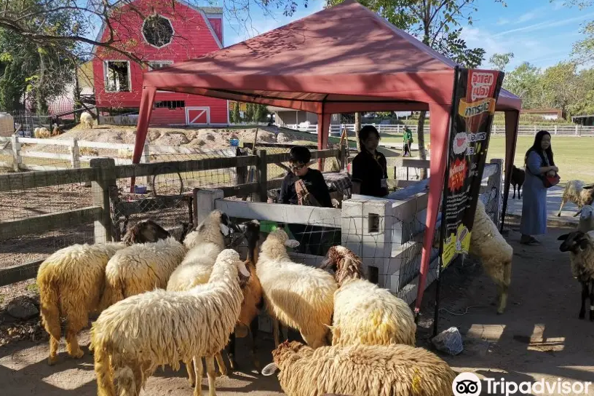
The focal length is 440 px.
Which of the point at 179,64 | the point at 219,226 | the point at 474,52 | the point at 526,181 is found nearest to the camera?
the point at 219,226

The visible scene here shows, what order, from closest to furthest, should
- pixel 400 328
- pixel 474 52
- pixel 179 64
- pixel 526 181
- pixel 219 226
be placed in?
pixel 400 328
pixel 219 226
pixel 179 64
pixel 526 181
pixel 474 52

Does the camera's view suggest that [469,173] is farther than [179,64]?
No

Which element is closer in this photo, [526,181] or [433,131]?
[433,131]

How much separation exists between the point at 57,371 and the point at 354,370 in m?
2.77

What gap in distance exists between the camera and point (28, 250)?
660 cm

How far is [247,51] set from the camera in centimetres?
587

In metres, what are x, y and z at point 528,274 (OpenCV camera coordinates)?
(3.53, 1.17, 6.80)

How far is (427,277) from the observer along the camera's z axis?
16.6 feet

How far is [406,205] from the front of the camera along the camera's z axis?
4.33 m

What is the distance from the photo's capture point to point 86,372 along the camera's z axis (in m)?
3.83

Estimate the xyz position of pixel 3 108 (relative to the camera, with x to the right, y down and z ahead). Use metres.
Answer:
(-24.17, -7.40, 35.82)

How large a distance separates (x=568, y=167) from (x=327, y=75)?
17330mm

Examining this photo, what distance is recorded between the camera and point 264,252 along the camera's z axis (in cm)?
417

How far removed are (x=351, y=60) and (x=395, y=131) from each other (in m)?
47.8

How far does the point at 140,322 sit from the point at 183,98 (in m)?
27.1

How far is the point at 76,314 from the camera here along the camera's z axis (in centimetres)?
395

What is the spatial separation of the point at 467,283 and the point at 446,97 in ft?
11.5

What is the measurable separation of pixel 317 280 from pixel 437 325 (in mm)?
1713

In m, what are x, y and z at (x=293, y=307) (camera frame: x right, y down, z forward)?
(-0.03, 0.90, 3.60)

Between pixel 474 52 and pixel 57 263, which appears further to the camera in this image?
pixel 474 52

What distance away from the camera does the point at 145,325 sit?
293cm

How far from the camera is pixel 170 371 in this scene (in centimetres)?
398
